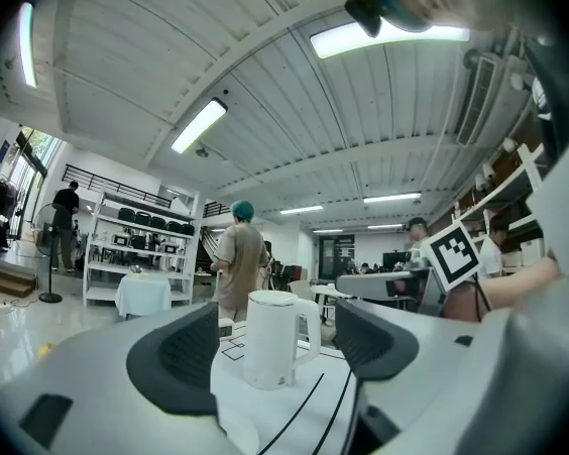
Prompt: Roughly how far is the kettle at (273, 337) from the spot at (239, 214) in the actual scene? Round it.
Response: 1.1 meters

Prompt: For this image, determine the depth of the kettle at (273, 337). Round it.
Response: 0.3 meters

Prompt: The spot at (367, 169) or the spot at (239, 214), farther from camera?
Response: the spot at (367, 169)

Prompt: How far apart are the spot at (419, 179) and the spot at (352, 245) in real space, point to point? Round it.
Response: 3.1 meters

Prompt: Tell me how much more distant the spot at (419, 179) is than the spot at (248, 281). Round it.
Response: 1.3 meters

